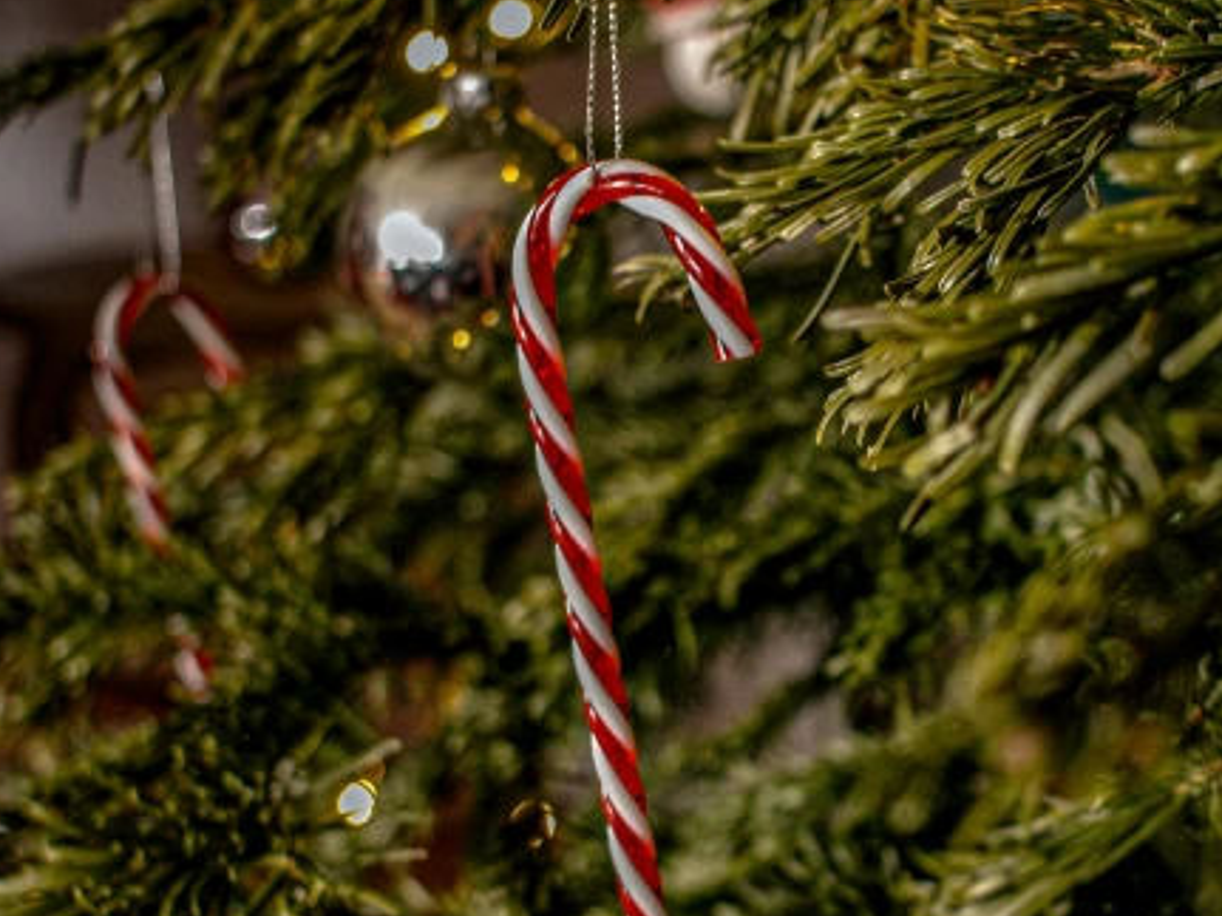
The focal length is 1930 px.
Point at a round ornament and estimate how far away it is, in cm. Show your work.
Position in the image: (449, 211)
Opposite edges: (389, 333), (514, 77)
Span in pixels = √((514 − 389)² + (333 − 77)²) = 285 px
Actual span ≈ 6.3 cm
Distance = focal length × actual span ÷ span in pixels = 1930 × 6.3 ÷ 285 = 42.7 cm
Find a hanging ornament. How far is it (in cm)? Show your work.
Position in the image: (129, 395)
Opposite edges: (151, 83), (180, 684)
Span in pixels = √((180 − 151)² + (684 − 83)²) = 602 px
Actual span ≈ 14.9 cm
Distance = focal length × actual span ÷ span in pixels = 1930 × 14.9 ÷ 602 = 47.8 cm
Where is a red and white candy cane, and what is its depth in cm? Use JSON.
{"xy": [574, 477], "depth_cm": 30.0}
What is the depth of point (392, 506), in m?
0.441
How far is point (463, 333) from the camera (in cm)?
43.1
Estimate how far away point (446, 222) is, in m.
0.423
